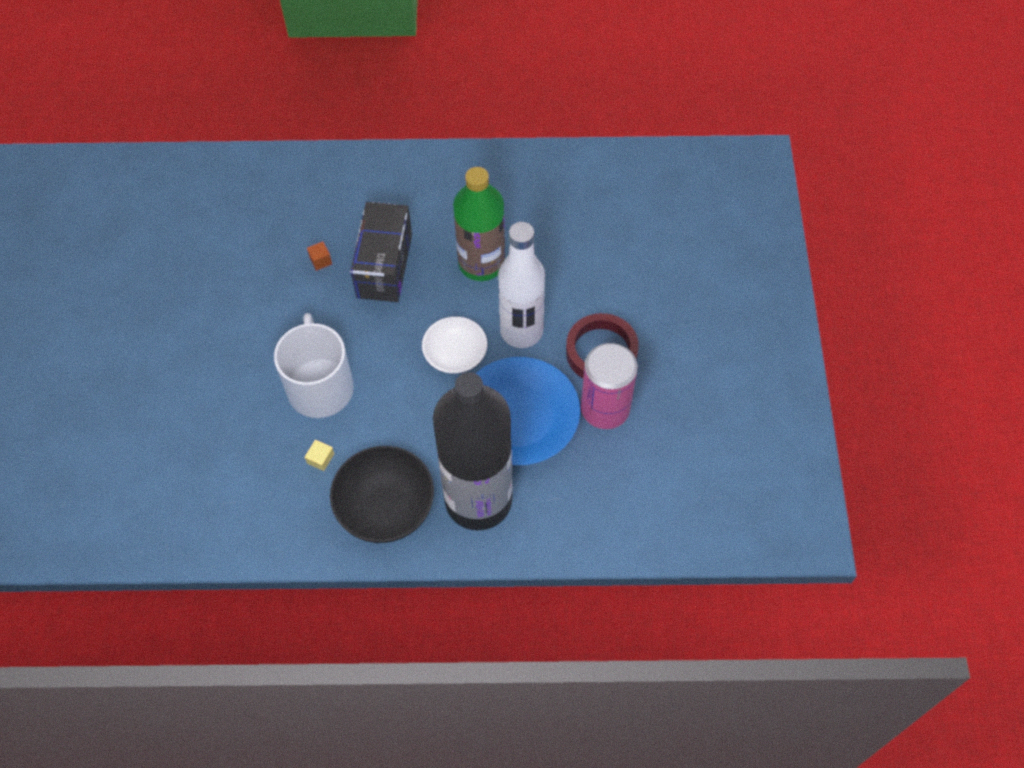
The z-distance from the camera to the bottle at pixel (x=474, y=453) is 1.32 m.
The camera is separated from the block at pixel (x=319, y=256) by 1.70 m.
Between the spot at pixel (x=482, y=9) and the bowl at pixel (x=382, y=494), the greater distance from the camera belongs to the spot at pixel (x=482, y=9).
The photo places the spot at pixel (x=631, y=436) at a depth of 1.58 m.
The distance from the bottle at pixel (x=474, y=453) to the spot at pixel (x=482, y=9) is 1.93 m.
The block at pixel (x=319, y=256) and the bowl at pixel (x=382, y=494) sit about 0.37 m from each other.
